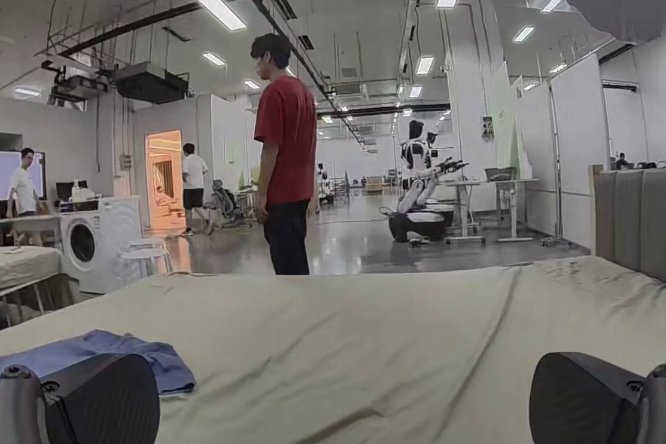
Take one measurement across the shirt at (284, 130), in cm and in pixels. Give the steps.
True size ≈ 66.8 cm
Edges: (283, 74), (287, 202)
Apparent size = √((287 − 283)² + (202 − 74)²) = 128 px
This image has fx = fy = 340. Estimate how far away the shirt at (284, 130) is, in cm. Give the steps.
Distance from the camera = focal length × true size ÷ apparent size = 340 × 66.8 ÷ 128 = 177.4 cm
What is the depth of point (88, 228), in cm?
238.1
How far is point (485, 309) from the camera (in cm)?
83.4
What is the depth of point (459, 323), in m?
0.77
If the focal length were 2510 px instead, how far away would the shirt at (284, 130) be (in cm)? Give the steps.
Distance from the camera = focal length × true size ÷ apparent size = 2510 × 66.8 ÷ 128 = 1309.9 cm
